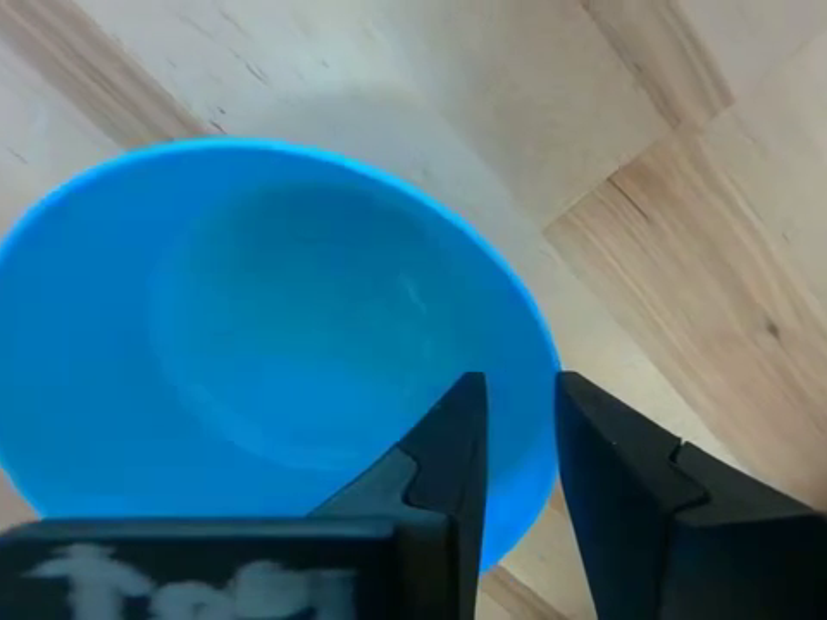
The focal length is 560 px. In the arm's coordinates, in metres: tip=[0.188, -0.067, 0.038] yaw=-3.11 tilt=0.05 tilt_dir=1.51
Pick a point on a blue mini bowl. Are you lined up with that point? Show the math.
Blue mini bowl: pixel (243, 302)
Going straight down, the gripper lands at: (525, 336)
Offset right in the picture ≈ -0.071 m
Offset up in the picture ≈ 0.004 m
Picture right, in the arm's axes = (cos(yaw), sin(yaw)) = (cos(-3.11), sin(-3.11)) = (-1.000, -0.032)
Picture up, in the arm's axes = (-sin(yaw), cos(yaw)) = (0.032, -1.000)
Move = offset right · picture right + offset up · picture up = -0.071 · (-1.000, -0.032) + 0.004 · (0.032, -1.000) = (0.071, -0.002) m
Target = tip + move = (0.188, -0.067) + (0.071, -0.002) = (0.259, -0.069) m
Distance to move = √(0.071² + (-0.002)²) = 0.071 m
Lined up (within 0.02 m)? 0.071 ≥ 0.02, so no
